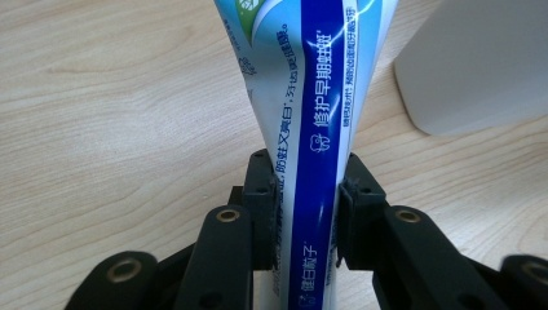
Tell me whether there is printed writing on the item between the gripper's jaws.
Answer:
Yes, there is
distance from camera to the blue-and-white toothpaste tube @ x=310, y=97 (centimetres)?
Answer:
7.6
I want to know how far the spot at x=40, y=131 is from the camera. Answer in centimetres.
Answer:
17.8
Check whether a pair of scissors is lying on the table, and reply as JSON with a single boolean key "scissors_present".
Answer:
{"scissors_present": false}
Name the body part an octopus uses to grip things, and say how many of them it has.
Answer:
An octopus grips things with its arms, and it has eight of them.
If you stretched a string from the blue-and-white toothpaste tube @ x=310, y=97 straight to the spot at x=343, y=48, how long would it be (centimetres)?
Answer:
1.5
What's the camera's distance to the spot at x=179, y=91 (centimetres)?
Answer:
18.9
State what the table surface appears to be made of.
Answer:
Light wood or wood-look laminate
